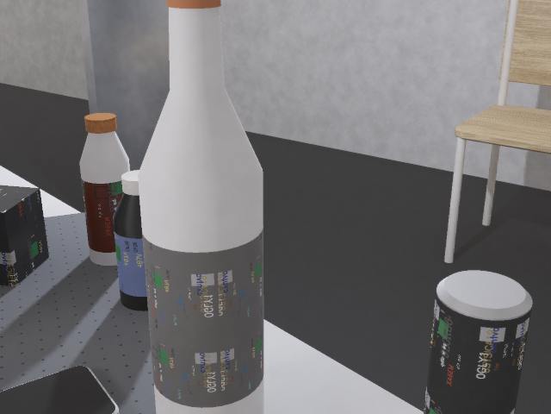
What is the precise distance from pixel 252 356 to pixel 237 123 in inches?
5.97

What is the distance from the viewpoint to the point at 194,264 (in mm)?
401

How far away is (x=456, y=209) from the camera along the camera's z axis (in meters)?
2.227

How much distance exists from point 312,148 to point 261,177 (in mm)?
3090

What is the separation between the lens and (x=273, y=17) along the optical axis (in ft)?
11.330

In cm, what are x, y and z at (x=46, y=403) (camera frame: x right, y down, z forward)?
(-16.5, 14.1, 49.3)

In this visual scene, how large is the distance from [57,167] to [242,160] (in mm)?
2977

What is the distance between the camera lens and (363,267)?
7.433 ft

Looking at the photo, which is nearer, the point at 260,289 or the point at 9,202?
the point at 260,289

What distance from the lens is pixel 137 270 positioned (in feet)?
2.006

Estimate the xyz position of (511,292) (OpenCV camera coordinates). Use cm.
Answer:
(13.4, 4.8, 38.8)

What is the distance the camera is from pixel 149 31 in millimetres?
2327

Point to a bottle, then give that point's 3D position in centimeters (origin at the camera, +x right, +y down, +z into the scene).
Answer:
[102, 185], at (-17.1, -2.2, 67.8)

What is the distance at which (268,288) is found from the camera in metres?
2.134

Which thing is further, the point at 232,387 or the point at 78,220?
the point at 78,220

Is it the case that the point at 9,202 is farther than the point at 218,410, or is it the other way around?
the point at 9,202

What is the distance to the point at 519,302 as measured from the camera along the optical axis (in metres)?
0.379

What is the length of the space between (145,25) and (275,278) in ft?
3.120
